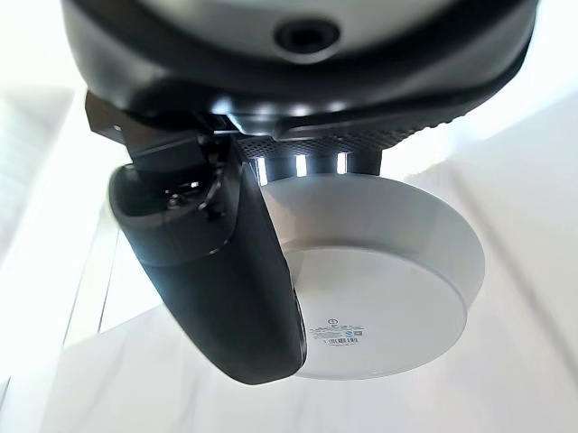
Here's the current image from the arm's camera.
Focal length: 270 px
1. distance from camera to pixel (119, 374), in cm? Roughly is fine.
Approximately 87 cm.
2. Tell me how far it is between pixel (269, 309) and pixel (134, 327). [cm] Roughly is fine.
Approximately 104 cm.
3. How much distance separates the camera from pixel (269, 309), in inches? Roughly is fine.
Approximately 3 in.
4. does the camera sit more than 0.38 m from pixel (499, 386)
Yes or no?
Yes.
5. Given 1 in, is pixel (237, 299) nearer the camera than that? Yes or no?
No.
